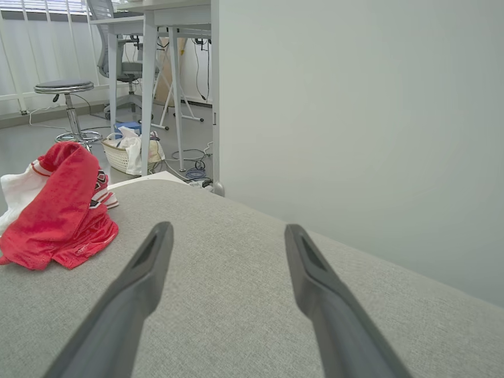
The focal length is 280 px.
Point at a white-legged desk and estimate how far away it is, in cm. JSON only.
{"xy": [148, 86], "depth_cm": 117.8}
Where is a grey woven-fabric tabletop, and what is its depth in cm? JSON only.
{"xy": [219, 270], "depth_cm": 35.7}
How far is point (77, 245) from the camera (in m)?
0.377
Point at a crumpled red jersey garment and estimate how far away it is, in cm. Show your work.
Position in the image: (54, 229)
Opposite edges: (43, 269), (96, 158)
Size in the image = √((96 - 43)² + (269 - 158)²) = 123 px
Physical size ≈ 16.0 cm
Distance = focal length × physical size / size in the image = 280 × 16.0 / 123 = 36.4 cm
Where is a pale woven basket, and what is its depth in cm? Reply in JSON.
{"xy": [119, 160], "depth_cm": 155.7}
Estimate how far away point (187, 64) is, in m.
3.025
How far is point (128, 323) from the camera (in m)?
0.072
